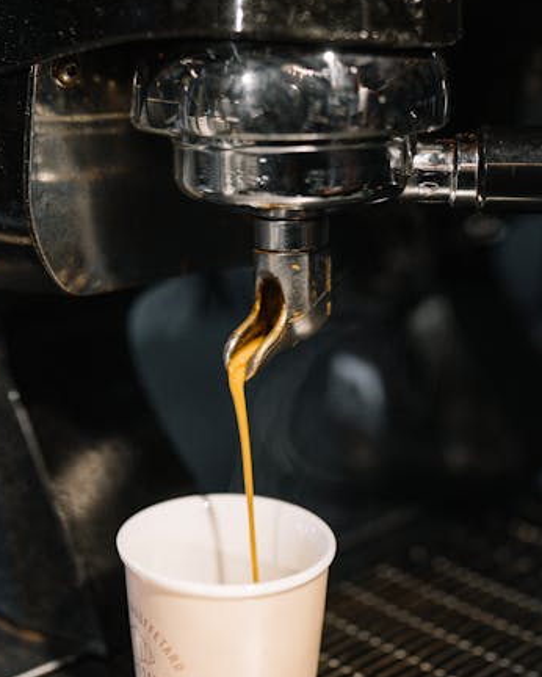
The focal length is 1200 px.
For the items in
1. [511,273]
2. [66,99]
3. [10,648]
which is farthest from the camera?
[511,273]

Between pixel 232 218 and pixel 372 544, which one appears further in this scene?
pixel 372 544

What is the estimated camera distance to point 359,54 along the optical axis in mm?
433

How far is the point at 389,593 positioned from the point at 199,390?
184mm

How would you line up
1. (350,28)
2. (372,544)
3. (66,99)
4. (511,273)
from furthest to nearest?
(511,273)
(372,544)
(66,99)
(350,28)

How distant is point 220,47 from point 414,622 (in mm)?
346

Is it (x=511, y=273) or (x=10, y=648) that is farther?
(x=511, y=273)

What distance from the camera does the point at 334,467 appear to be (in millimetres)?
788

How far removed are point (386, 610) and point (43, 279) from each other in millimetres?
275

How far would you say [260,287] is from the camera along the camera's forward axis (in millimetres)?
495

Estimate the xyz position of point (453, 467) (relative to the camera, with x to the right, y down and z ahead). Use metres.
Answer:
(0.13, 0.09, 0.82)

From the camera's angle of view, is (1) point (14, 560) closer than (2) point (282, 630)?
No

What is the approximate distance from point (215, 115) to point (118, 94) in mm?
95

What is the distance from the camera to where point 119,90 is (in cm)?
52

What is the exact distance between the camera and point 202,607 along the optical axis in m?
0.47

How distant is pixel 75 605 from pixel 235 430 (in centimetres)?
17

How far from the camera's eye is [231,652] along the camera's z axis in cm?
48

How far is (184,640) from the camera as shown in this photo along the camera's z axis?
1.59ft

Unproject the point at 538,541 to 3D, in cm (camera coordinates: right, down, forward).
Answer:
(17, 13, 75)

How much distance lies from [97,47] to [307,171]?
4.1 inches

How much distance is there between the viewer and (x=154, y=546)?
1.76ft

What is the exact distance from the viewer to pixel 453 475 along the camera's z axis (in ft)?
2.68

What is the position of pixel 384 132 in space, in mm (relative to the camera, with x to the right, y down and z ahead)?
(42, -77, 446)
